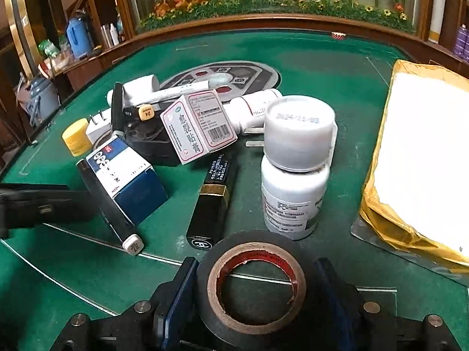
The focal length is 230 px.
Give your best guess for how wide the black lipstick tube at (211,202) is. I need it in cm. The real-world width of the black lipstick tube at (211,202) is close to 2 cm.
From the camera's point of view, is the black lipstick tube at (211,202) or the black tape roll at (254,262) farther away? Between the black tape roll at (254,262) and the black lipstick tube at (211,202), the greater distance from the camera belongs to the black lipstick tube.
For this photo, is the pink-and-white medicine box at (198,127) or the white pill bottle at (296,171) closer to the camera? Looking at the pink-and-white medicine box at (198,127) and the white pill bottle at (296,171), the camera sits closer to the white pill bottle.
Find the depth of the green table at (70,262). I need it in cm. From where the picture was taken, the green table at (70,262) is about 14 cm away.
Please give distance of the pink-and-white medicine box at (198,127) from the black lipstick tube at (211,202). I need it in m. A straight line from the pink-and-white medicine box at (198,127) to the black lipstick tube at (211,202) would be 0.05 m long.
